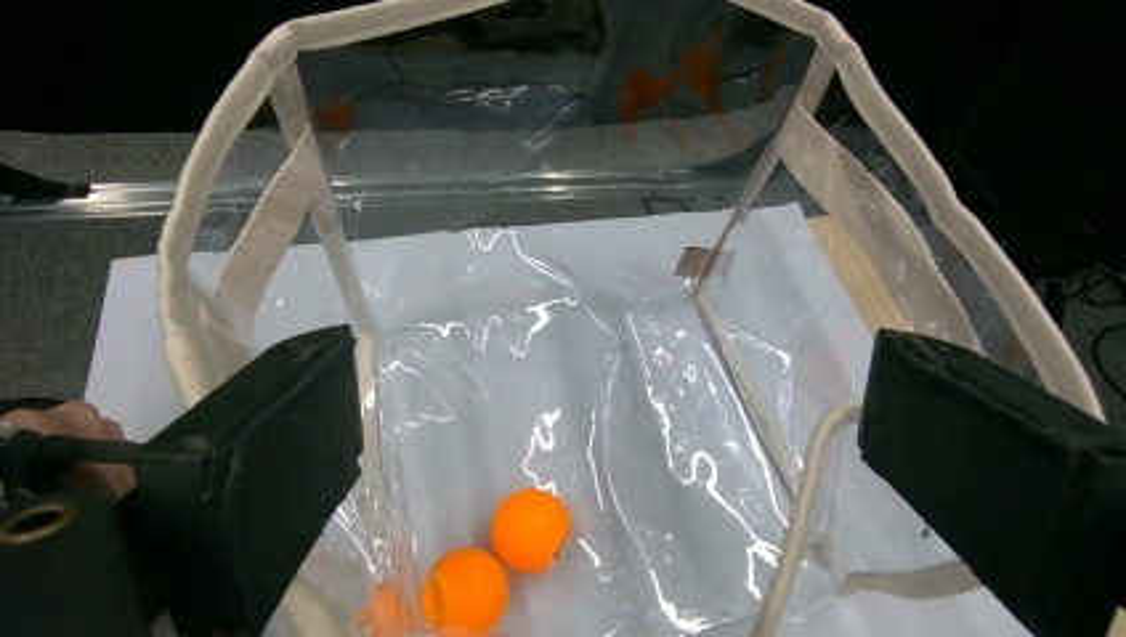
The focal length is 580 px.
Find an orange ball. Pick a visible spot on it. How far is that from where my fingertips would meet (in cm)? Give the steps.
Where the fingertips would meet: at (607, 351), depth ≈ 11.2 cm
Orange ball: at (532, 518), depth ≈ 28.7 cm
Ahead = object depth − fingertip depth = 28.7 − 11.2 = 17.5 cm
Right of the fingertips ≈ -2.3 cm
Down from the fingertips ≈ 9.4 cm
Total distance = √(ahead² + right² + down²) = √(17.5² + (-2.3)² + 9.4²) = 20.0 cm
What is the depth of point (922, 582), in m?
0.22
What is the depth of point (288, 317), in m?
0.36
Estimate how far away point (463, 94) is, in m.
0.27
